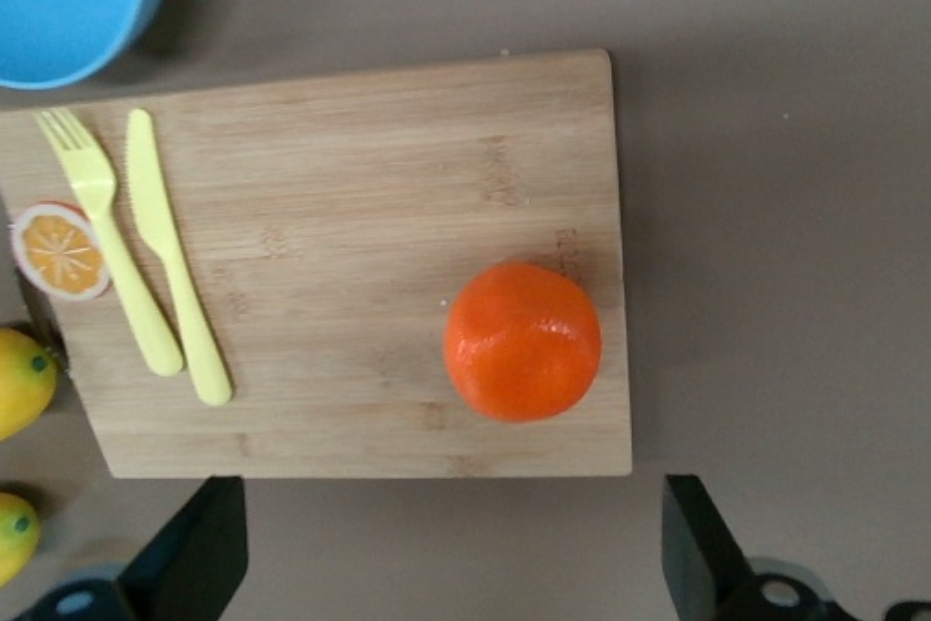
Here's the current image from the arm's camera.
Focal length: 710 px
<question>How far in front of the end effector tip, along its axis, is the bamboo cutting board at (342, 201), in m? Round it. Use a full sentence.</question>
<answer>The forward distance from the fingertips along the approach axis to the bamboo cutting board at (342, 201) is 0.20 m.</answer>
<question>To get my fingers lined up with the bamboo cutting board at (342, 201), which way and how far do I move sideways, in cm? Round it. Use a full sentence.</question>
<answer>The lateral move that lines the hand up with the bamboo cutting board at (342, 201) is 7 cm to the left.</answer>
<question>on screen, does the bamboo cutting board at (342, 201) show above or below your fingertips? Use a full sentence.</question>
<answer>In the shot, the bamboo cutting board at (342, 201) is above the fingertips.</answer>
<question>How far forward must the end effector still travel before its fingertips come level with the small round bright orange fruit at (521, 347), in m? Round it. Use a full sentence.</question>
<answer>The approach-axis offset between the TCP and the small round bright orange fruit at (521, 347) is 0.14 m.</answer>
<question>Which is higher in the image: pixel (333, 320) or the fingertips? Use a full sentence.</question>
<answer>Pixel (333, 320) is higher in the image.</answer>
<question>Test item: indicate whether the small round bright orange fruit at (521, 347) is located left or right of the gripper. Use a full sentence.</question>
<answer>Relative to the gripper, the small round bright orange fruit at (521, 347) is on the right.</answer>
